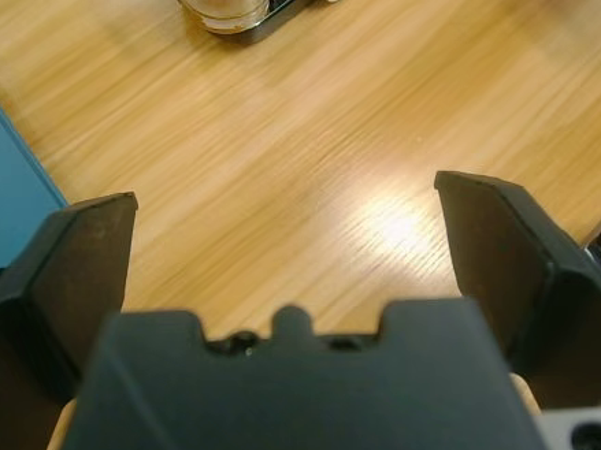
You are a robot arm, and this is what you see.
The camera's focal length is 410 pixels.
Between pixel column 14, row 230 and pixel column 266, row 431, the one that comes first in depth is pixel column 266, row 431.
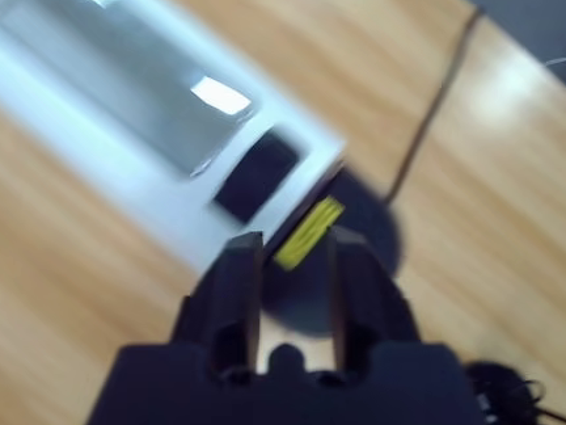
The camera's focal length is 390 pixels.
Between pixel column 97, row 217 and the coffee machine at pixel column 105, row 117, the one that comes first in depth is the coffee machine at pixel column 105, row 117.
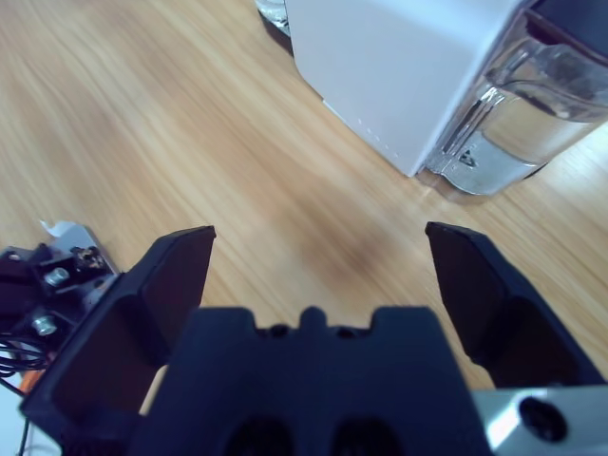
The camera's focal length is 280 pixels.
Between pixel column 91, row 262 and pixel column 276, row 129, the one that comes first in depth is pixel column 91, row 262.
